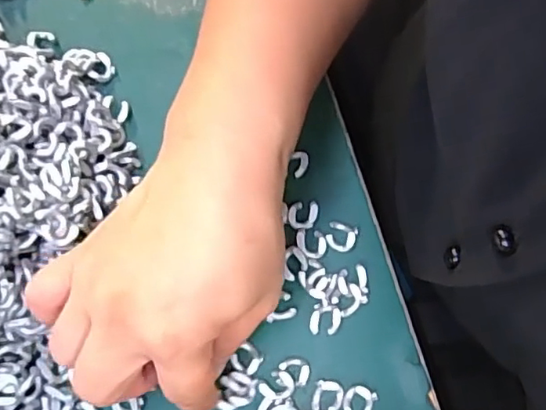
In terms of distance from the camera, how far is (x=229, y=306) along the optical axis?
210mm

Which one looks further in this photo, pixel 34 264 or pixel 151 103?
pixel 151 103

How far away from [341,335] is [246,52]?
14.0 centimetres

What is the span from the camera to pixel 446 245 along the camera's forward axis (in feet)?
0.799

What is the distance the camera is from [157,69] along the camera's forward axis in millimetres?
320

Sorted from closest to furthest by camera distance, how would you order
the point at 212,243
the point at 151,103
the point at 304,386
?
the point at 212,243, the point at 304,386, the point at 151,103

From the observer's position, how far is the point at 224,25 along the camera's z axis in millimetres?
233

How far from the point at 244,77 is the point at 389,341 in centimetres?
14.4

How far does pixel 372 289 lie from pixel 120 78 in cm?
18.2

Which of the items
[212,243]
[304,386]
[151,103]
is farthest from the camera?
[151,103]

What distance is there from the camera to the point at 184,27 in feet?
1.064

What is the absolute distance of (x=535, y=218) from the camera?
18.0 centimetres

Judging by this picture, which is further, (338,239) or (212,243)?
(338,239)

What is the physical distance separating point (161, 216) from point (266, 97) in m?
0.062

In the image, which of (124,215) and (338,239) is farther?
(338,239)

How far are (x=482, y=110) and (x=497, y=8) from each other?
34mm

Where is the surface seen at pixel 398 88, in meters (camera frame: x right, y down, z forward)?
(0.086, -0.080, 0.370)

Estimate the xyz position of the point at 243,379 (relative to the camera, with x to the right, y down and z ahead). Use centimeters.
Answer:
(-1.4, 8.6, 26.8)

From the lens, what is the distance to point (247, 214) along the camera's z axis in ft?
0.699

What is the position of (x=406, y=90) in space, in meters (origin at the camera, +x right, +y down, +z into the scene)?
(0.086, -0.073, 0.346)

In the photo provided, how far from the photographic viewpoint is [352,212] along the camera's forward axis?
0.931ft

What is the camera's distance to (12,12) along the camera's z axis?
0.337 metres

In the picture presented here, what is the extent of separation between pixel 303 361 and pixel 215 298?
81mm
